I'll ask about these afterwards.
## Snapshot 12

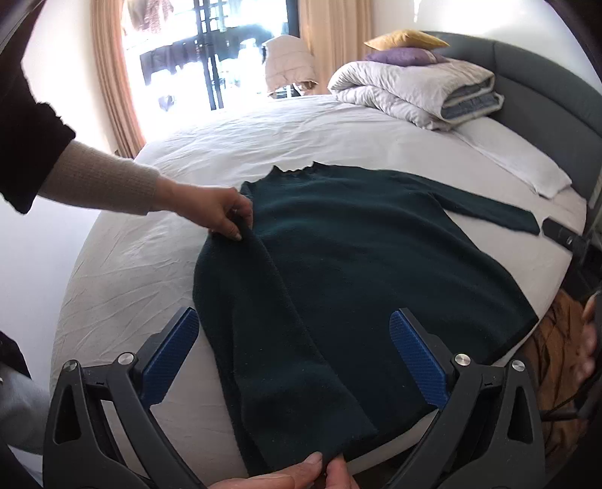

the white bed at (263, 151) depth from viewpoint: 673 mm.
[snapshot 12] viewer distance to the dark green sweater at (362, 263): 330 mm.
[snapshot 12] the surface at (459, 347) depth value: 224 mm.
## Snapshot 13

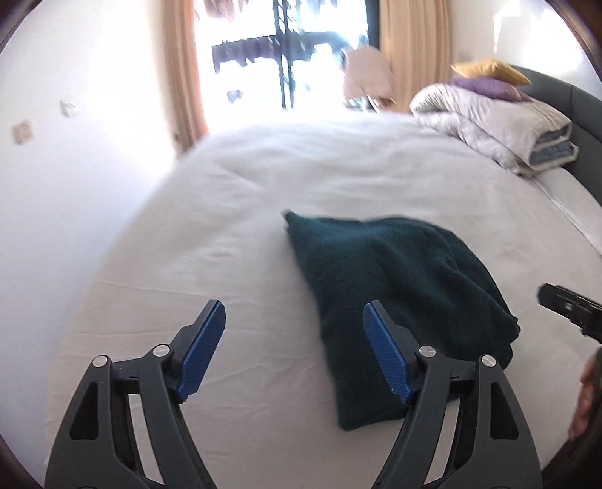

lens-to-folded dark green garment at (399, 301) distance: 237 mm.
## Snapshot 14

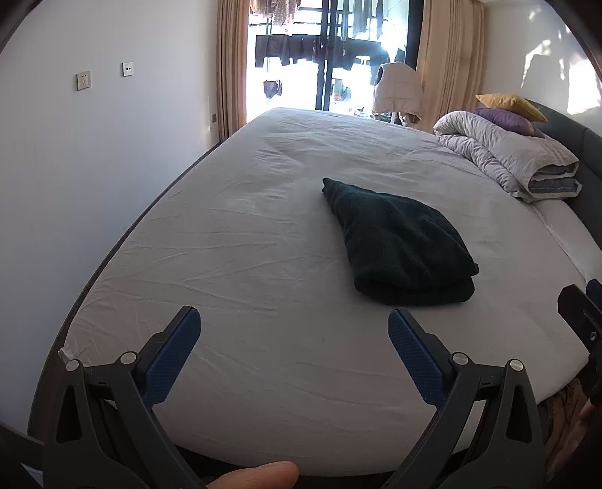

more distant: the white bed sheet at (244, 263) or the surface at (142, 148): The surface at (142, 148).
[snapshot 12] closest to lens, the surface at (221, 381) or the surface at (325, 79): The surface at (221, 381).
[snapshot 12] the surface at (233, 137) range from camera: 798 mm.
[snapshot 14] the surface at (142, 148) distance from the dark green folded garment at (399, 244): 1408 mm.
